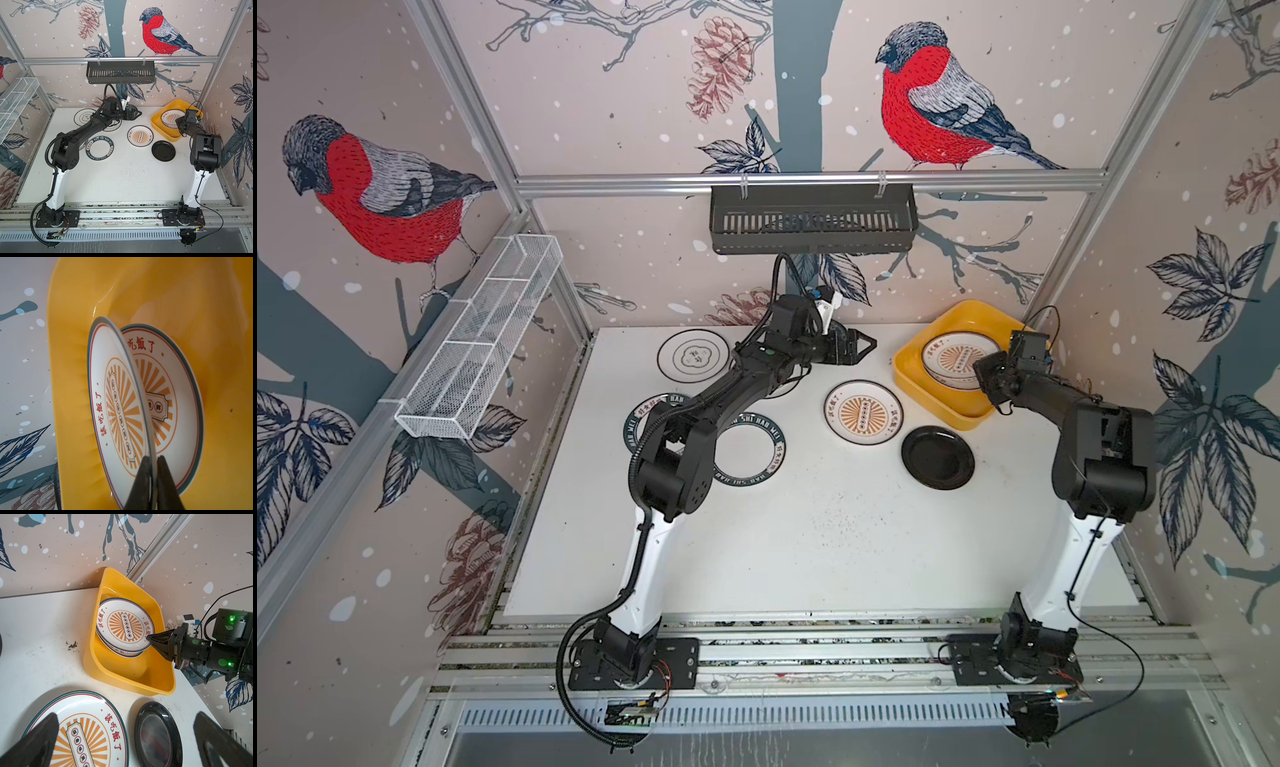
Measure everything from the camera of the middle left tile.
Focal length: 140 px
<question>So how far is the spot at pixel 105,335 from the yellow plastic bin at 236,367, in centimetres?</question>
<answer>12.4 cm.</answer>
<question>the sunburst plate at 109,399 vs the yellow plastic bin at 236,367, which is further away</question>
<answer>The sunburst plate.</answer>
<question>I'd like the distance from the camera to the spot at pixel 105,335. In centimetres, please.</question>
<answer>15.1 cm.</answer>
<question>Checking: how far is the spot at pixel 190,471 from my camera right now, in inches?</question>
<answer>4.2 in.</answer>
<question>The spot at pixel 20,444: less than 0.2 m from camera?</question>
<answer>No.</answer>
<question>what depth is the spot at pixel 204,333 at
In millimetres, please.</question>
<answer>115 mm.</answer>
